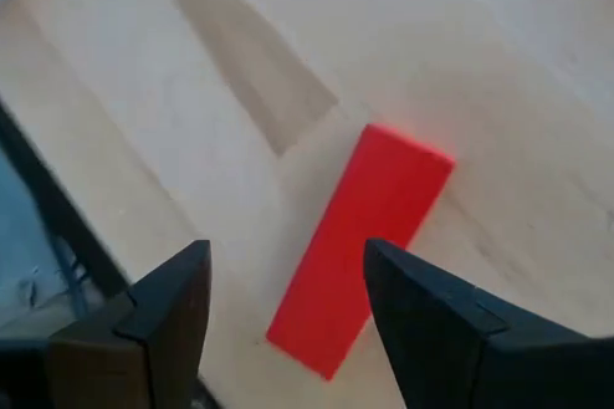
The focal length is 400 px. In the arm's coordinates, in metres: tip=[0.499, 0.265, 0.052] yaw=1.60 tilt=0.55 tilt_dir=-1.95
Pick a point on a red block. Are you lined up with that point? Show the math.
Red block: pixel (397, 173)
Where the gripper would land: (331, 228)
Error right in the image: about 0.020 m
Error up in the image: about 0.019 m
Image right, in the arm's axes = (cos(yaw), sin(yaw)) = (cos(1.60), sin(1.60)) = (-0.029, 1.000)
Image up, in the arm's axes = (-sin(yaw), cos(yaw)) = (-1.000, -0.029)
Move = error right * image right + error up * image up = 0.020 * (-0.029, 1.000) + 0.019 * (-1.000, -0.029) = (-0.020, 0.019) m
Goal = tip + move = (0.499, 0.265) + (-0.020, 0.019) = (0.479, 0.284) m
Distance to move = sqrt((-0.020)^2 + 0.019^2) = 0.028 m
Lined up (within 0.02 m)? 0.028 >= 0.02, so no
